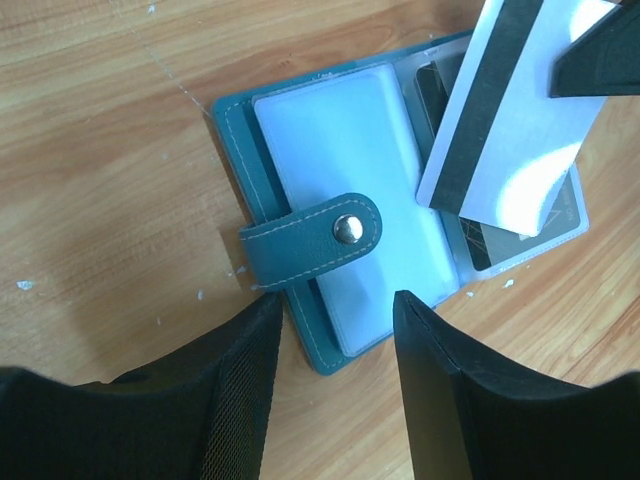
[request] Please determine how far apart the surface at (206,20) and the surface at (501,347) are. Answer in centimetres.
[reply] Somewhere around 18.8 centimeters.
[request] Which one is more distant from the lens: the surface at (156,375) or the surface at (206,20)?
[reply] The surface at (206,20), by depth.
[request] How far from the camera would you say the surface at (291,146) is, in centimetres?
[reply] Roughly 14.6 centimeters.
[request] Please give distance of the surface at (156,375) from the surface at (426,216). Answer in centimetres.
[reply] roughly 12.4 centimeters
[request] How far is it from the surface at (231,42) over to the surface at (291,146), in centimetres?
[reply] About 4.0 centimeters, straight-line.
